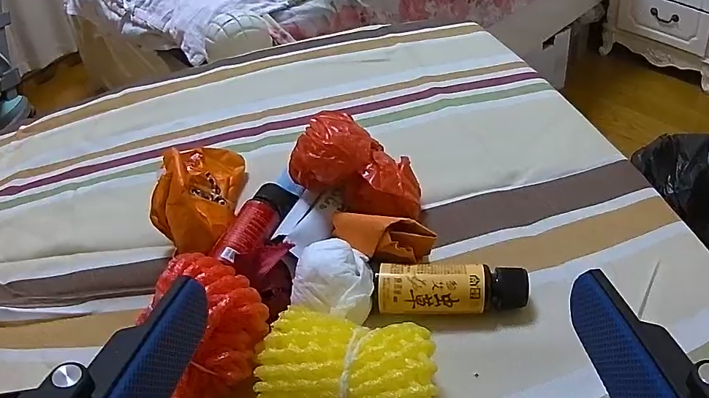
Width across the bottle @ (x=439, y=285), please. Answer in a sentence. The bottle @ (x=439, y=285) measures 0.9 inches across.
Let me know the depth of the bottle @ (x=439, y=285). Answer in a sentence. The bottle @ (x=439, y=285) appears at a camera distance of 7.5 inches.
